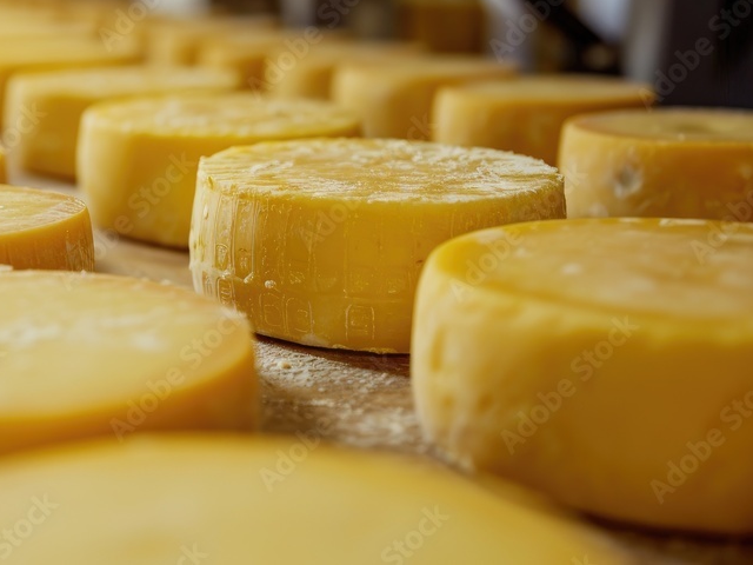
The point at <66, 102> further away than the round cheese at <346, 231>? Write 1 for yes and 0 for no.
1
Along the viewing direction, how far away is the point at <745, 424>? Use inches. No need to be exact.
Its depth is about 38 inches.
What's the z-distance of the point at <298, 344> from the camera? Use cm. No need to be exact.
114 centimetres.
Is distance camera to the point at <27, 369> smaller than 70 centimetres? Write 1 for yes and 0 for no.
0
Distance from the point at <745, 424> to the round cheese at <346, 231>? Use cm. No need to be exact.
It's about 28 centimetres.
